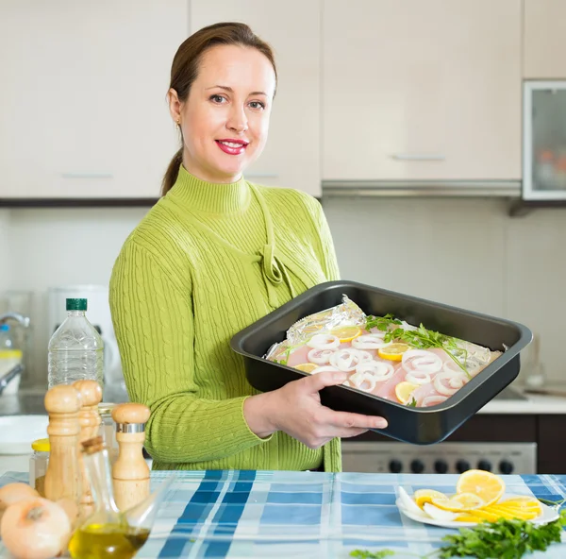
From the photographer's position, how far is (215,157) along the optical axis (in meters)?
1.34

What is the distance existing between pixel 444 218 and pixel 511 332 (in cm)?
169

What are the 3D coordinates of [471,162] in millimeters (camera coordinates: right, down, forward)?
(619, -383, 2529)

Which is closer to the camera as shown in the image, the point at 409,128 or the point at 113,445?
the point at 113,445

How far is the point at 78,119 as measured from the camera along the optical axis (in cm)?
254

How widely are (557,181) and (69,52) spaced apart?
1663 mm

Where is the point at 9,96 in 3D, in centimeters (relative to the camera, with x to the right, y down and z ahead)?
(-90, -60, 253)

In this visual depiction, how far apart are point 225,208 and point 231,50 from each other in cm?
28

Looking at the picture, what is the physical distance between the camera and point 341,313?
4.39 ft

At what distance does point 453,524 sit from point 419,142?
1.82 m

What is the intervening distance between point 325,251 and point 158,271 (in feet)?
1.33

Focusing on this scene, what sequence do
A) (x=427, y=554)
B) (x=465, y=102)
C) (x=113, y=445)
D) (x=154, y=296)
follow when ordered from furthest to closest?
(x=465, y=102) → (x=154, y=296) → (x=113, y=445) → (x=427, y=554)

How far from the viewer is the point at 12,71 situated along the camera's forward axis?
2529 millimetres

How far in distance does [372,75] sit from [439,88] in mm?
223

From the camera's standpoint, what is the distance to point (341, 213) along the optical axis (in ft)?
9.38

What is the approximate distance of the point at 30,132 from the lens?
8.32 ft

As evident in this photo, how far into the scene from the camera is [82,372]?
2064mm

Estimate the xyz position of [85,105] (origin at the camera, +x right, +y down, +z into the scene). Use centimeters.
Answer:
(-65, -57, 254)

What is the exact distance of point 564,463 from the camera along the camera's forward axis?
7.63 feet

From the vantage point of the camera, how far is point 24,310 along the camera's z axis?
283cm

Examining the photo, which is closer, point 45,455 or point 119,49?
point 45,455

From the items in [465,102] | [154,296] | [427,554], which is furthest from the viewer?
[465,102]

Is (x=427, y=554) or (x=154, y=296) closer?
(x=427, y=554)
